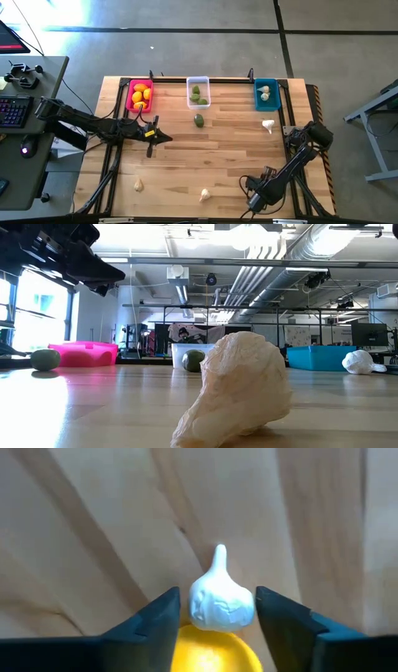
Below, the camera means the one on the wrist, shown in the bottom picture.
Question: What's the fingertip-to-target distance if the target is the whitish garlic bulb @ (221, 600)?
Answer: 2.2 cm

